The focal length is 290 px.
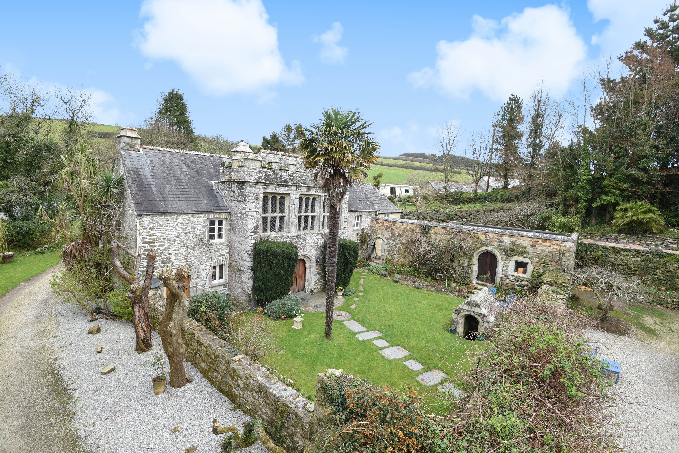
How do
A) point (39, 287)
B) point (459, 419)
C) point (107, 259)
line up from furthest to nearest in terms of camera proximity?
point (39, 287), point (107, 259), point (459, 419)

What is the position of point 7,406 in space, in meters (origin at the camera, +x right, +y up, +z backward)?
(-8.01, -4.33, -6.88)

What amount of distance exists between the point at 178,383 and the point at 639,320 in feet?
64.1

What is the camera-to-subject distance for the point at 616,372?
27.6 ft

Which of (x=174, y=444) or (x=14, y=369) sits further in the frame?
(x=14, y=369)

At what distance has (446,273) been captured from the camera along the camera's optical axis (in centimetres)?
1827

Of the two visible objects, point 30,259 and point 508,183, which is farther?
point 508,183

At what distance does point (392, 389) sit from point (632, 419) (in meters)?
7.89

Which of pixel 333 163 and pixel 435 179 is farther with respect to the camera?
pixel 435 179

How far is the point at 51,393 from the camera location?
7.28 meters

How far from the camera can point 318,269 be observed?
16531mm

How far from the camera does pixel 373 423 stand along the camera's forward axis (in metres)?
4.04

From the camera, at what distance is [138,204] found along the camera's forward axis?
1188 centimetres

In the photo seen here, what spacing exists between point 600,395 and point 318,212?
13.1m

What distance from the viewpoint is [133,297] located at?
8695mm

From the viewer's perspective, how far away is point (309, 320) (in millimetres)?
13172

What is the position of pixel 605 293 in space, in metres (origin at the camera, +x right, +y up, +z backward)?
(15.56, -3.94, -16.70)

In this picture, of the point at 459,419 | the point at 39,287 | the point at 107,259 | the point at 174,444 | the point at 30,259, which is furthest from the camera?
the point at 30,259

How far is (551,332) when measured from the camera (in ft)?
18.5

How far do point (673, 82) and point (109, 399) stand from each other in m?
35.3

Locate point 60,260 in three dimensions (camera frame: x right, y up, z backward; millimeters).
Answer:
(-15874, -1957, -16219)

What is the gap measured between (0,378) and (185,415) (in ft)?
19.0

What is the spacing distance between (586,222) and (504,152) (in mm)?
12416
